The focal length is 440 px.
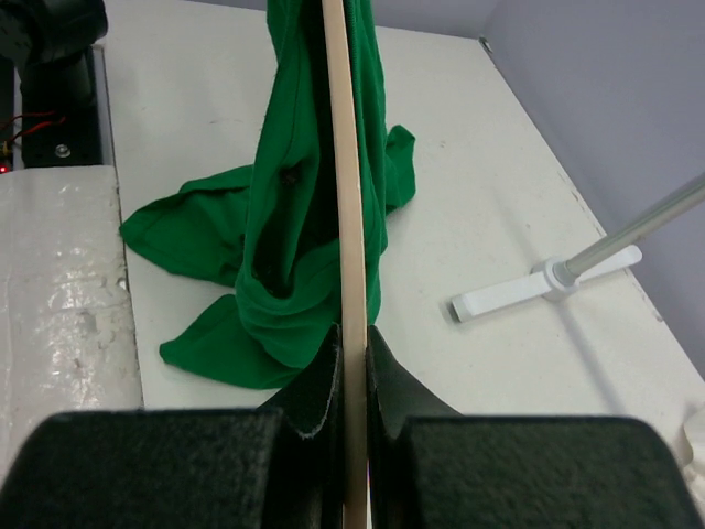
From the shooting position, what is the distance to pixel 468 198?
64.1 centimetres

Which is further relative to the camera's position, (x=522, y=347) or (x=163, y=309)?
(x=522, y=347)

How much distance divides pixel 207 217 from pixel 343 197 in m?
0.37

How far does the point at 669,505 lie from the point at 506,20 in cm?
105.2

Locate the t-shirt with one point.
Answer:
(289, 248)

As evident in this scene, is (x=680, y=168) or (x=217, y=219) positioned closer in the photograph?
(x=217, y=219)

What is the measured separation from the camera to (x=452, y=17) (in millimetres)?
894

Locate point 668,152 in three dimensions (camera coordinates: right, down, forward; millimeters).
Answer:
(466, -180, 650)

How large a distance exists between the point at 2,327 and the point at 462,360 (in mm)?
438

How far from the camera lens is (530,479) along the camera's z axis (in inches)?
1.22

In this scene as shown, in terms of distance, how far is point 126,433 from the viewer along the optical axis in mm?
33

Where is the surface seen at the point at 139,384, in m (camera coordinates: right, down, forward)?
(-0.190, 0.097, 0.369)

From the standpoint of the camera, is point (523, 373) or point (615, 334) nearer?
point (523, 373)

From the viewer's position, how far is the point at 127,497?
3.0 cm

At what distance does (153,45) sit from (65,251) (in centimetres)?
34.6

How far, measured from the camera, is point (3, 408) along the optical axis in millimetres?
326

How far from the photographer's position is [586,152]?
0.77m

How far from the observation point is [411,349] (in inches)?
18.84
